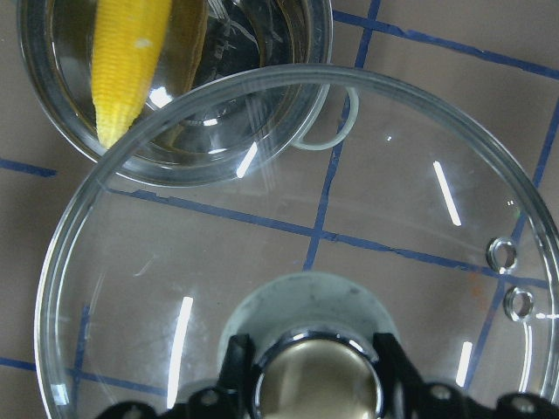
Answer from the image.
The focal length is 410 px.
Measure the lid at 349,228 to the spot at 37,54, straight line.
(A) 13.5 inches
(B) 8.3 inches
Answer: A
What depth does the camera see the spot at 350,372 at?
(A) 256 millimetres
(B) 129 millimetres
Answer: B
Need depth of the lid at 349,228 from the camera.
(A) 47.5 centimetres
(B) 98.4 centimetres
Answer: A
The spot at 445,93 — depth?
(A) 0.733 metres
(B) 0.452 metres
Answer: B
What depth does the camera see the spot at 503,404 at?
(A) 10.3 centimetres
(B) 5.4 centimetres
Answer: A
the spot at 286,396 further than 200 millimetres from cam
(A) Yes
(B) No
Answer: B
